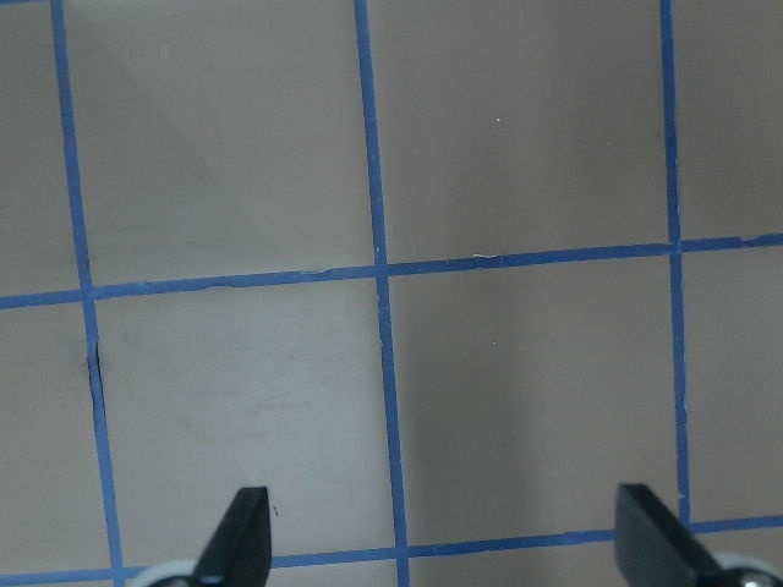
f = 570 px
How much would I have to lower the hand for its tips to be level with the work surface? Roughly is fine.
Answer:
The drop is 12 in.
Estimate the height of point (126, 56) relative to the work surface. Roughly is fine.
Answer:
It's 0 in up.
